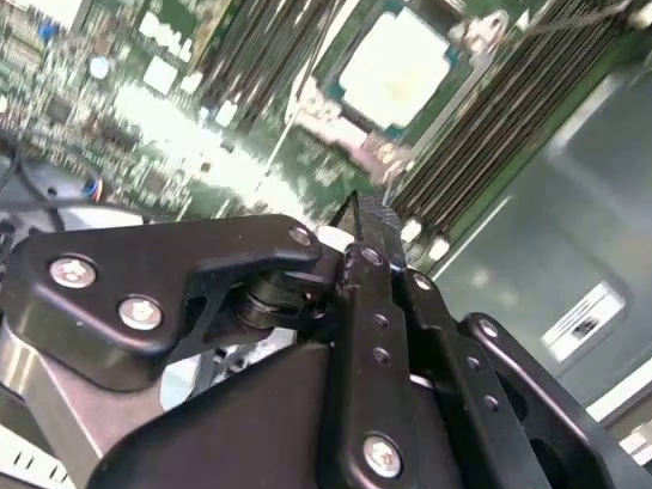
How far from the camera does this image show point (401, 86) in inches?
9.35

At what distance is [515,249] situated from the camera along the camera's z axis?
0.776 feet

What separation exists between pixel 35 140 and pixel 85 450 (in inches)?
9.64

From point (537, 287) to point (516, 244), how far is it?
35mm

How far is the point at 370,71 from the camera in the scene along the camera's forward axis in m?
0.234

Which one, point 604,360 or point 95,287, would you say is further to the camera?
point 604,360

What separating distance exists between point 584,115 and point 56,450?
0.271 metres

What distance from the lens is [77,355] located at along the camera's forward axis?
0.220 ft

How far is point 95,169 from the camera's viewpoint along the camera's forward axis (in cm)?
26.4

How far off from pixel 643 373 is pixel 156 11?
249mm

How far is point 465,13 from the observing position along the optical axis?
229 millimetres

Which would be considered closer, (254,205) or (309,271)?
(309,271)

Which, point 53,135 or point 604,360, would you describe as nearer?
point 604,360

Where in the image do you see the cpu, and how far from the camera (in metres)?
[394,67], 0.234 metres

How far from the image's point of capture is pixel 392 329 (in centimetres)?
9.4

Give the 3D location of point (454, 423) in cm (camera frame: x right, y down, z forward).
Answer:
(2.3, 3.2, 8.3)

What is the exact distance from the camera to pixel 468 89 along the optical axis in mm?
245

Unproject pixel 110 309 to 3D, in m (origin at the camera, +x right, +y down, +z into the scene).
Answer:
(-0.031, 0.009, 0.069)
